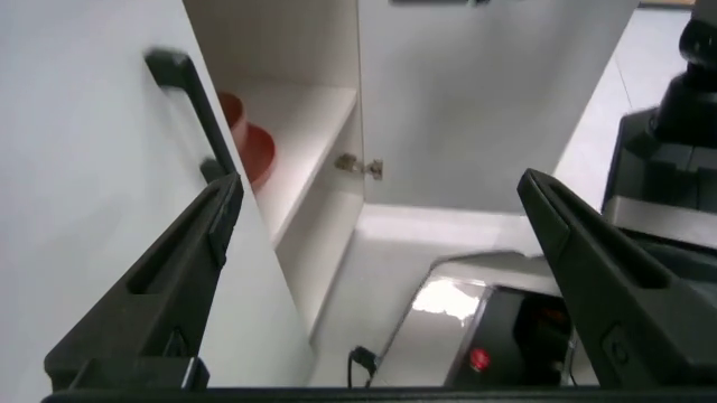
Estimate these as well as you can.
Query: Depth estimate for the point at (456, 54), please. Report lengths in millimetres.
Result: roughly 579 millimetres
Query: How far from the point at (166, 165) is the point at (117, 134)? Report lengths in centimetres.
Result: roughly 3.6 centimetres
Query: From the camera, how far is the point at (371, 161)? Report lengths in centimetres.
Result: roughly 76.2 centimetres
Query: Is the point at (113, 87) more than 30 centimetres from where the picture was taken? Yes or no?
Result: no
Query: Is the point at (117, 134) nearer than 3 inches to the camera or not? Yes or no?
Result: no
